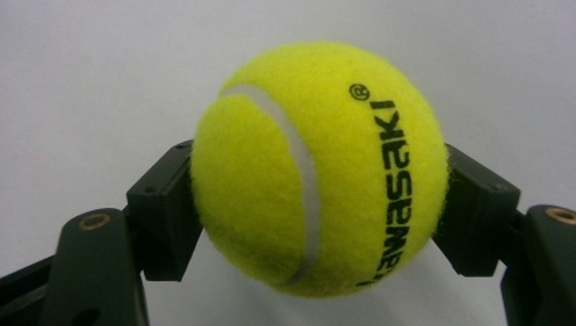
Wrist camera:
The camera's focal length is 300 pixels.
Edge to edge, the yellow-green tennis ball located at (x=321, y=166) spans 6.2cm.
